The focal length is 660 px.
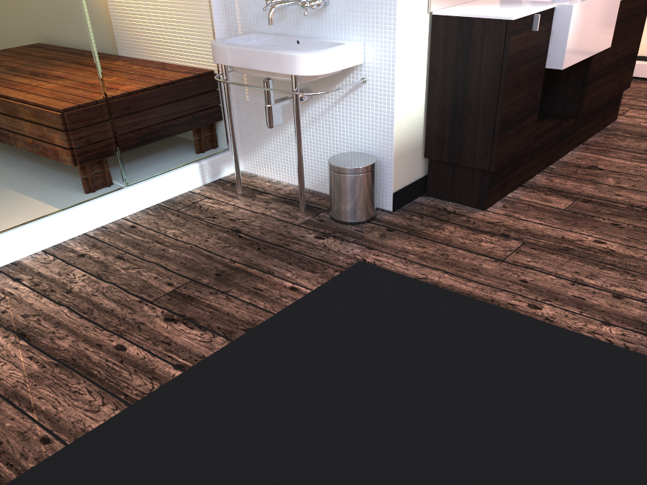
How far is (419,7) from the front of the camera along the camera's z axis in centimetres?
280

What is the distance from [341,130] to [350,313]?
2301mm

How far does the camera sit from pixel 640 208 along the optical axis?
10.1 ft

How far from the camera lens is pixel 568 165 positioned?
3.59 metres

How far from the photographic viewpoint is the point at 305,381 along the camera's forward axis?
77 cm

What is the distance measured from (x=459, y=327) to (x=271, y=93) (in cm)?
225

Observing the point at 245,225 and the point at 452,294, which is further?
the point at 245,225

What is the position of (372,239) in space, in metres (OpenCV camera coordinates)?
(0.21, -0.01, 2.87)

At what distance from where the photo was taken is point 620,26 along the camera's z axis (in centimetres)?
370

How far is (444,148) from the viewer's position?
3.09 meters

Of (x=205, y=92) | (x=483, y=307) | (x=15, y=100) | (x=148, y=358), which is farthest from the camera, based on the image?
(x=205, y=92)

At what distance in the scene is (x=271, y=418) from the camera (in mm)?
716

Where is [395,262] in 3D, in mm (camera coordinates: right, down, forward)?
(295, 84, 2666)

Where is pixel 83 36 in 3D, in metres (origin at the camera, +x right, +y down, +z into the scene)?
(-1.00, -0.86, 2.80)

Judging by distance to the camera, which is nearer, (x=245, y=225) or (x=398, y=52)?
(x=398, y=52)

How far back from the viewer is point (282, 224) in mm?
3036

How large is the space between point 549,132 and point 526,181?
296mm

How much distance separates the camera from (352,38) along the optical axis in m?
2.87

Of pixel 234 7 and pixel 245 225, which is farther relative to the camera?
pixel 234 7

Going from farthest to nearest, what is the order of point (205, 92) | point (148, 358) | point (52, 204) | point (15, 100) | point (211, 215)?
point (205, 92) → point (211, 215) → point (52, 204) → point (15, 100) → point (148, 358)

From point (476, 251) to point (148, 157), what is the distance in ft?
5.34

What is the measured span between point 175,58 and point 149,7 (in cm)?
26

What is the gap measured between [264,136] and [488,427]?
2.91 metres
